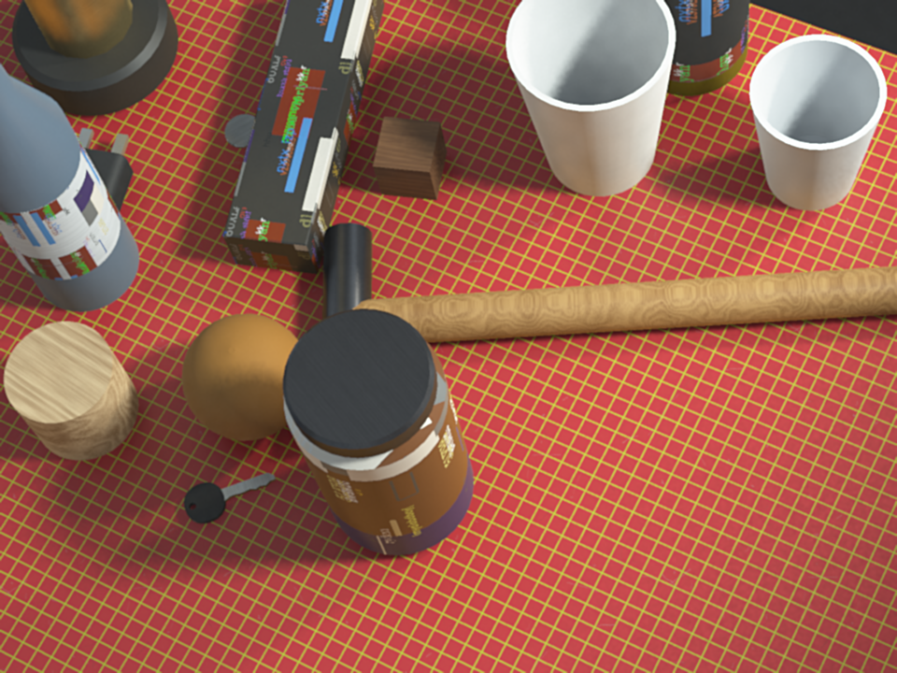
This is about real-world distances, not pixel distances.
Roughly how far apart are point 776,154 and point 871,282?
8.3cm

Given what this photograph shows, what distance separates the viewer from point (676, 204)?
1.082 metres

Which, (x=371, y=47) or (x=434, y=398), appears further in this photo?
(x=371, y=47)

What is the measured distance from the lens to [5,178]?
3.176 feet

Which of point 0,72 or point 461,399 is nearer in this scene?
point 0,72

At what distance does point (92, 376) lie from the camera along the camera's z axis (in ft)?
3.347

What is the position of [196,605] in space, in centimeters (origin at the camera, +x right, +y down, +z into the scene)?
(-13.0, 13.9, 101.5)

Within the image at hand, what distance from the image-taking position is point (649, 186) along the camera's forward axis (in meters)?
1.088

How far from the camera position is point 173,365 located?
107.6 cm

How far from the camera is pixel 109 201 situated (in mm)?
1055

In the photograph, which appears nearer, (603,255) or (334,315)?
(334,315)

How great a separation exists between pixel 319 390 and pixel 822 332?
29.5 cm

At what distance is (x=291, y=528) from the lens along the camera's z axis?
102.7 cm

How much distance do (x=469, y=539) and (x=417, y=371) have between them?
15.0 cm

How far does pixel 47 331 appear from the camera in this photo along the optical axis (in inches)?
40.74

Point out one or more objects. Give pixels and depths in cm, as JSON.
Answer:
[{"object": "key", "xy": [218, 497], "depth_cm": 103.6}, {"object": "block", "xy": [410, 158], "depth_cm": 107.7}]

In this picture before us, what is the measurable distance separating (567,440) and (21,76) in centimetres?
40.6

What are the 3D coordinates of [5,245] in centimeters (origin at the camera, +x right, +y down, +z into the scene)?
(-25.4, -5.2, 112.2)
